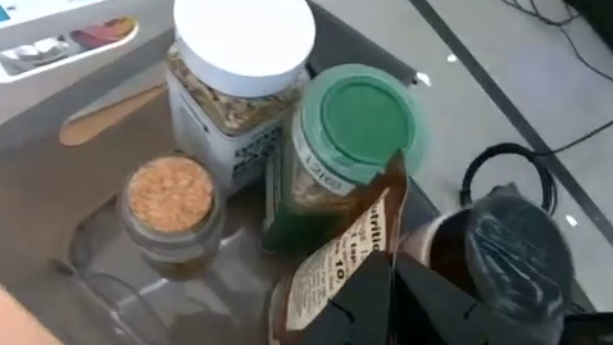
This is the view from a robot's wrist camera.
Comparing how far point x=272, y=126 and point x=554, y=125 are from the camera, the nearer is point x=272, y=126.
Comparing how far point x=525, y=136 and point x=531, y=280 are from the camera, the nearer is point x=531, y=280.
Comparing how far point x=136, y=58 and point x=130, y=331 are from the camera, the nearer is point x=136, y=58.
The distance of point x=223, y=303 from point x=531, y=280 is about fifteen centimetres.
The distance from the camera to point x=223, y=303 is twenty-one centimetres.
